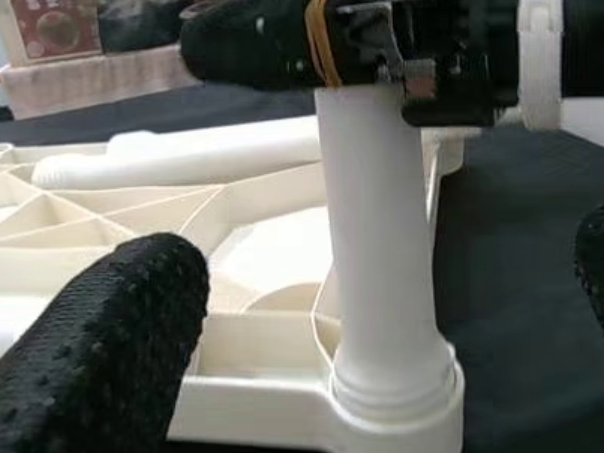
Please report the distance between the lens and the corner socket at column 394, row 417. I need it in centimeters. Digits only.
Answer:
22.0
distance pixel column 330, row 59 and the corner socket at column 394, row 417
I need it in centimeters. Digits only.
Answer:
12.9
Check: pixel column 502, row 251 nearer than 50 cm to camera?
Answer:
yes
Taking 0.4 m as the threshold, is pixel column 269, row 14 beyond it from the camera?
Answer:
no
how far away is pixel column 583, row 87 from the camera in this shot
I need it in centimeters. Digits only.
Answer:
15.8
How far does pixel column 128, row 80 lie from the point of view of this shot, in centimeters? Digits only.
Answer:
122.7
